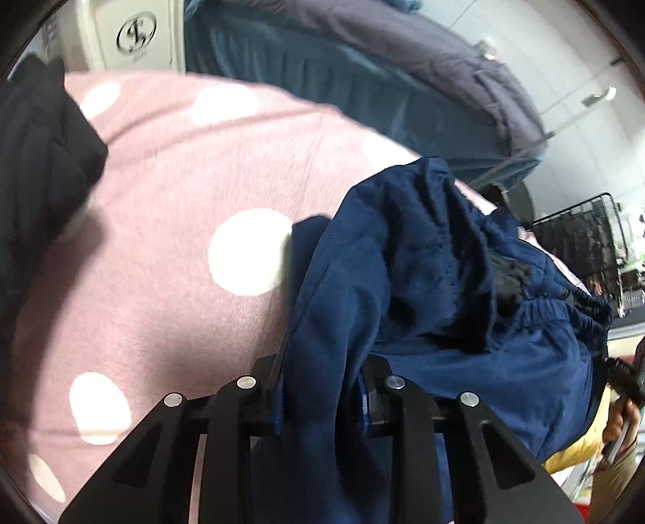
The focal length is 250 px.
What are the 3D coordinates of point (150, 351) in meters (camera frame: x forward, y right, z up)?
(0.141, -0.124, -0.059)

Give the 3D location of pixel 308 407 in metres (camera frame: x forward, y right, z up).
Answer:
(0.080, -0.005, -0.050)

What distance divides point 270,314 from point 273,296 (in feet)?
0.05

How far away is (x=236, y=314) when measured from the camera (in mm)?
169

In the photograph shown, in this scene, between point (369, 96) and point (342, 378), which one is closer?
point (342, 378)

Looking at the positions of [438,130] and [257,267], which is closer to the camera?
[257,267]

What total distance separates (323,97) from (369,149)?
60.3 cm

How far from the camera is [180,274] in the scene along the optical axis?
161mm

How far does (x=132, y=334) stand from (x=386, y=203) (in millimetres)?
190

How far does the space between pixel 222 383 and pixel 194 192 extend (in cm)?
14.9

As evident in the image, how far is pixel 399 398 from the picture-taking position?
6.8cm

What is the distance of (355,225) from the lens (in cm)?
11.2

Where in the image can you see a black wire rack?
[581,234]

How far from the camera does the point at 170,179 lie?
16.9cm

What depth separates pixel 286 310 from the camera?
18.1cm

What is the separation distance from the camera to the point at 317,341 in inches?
3.52

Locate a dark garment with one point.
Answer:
(36, 161)

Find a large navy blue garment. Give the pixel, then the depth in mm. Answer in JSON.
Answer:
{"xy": [423, 290], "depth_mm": 111}

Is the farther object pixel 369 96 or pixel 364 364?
pixel 369 96

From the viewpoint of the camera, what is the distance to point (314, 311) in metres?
0.09
